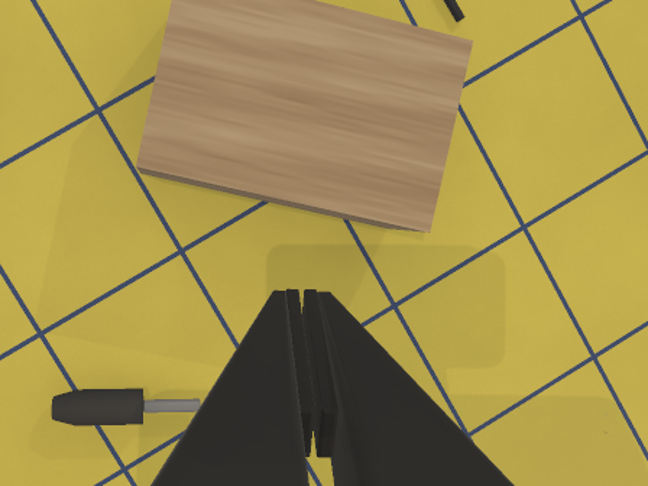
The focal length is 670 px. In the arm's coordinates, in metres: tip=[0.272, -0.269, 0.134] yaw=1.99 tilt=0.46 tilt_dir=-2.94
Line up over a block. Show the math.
Block: at (303, 103)
Spot straight below the gripper: (237, 262)
Error right in the picture ≈ 0.013 m
Error up in the picture ≈ 0.047 m
Picture right, in the arm's axes = (cos(yaw), sin(yaw)) = (cos(1.99), sin(1.99)) = (-0.407, 0.913)
Picture up, in the arm's axes = (-sin(yaw), cos(yaw)) = (-0.913, -0.407)
Move = error right × picture right + error up × picture up = 0.013 × (-0.407, 0.913) + 0.047 × (-0.913, -0.407) = (-0.048, -0.007) m
New position = tip + move = (0.272, -0.269) + (-0.048, -0.007) = (0.224, -0.276) m
Distance to move = √((-0.048)² + (-0.007)²) = 0.049 m
Lined up to begin with (within 0.02 m)? 0.049 ≥ 0.02, so no
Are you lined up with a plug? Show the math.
Plug: at (113, 407)
Spot straight below the gripper: (237, 262)
Error right in the picture ≈ -0.038 m
Error up in the picture ≈ -0.043 m
Picture right, in the arm's axes = (cos(yaw), sin(yaw)) = (cos(1.99), sin(1.99)) = (-0.407, 0.913)
Picture up, in the arm's axes = (-sin(yaw), cos(yaw)) = (-0.913, -0.407)
Move = error right × picture right + error up × picture up = -0.038 × (-0.407, 0.913) + (-0.043) × (-0.913, -0.407) = (0.055, -0.017) m
New position = tip + move = (0.272, -0.269) + (0.055, -0.017) = (0.327, -0.286) m
Distance to move = √(0.055² + (-0.017)²) = 0.058 m
Lined up (within 0.02 m)? 0.058 ≥ 0.02, so no
